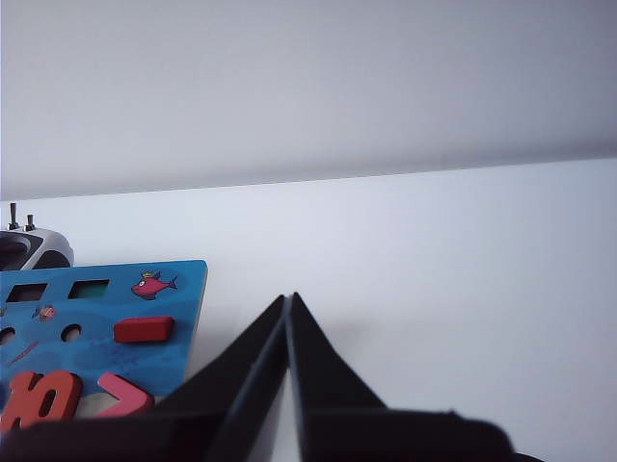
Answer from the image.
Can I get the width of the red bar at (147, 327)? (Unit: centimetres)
1.5 centimetres.
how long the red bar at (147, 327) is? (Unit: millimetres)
35 millimetres.
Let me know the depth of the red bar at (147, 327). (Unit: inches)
10.7 inches.
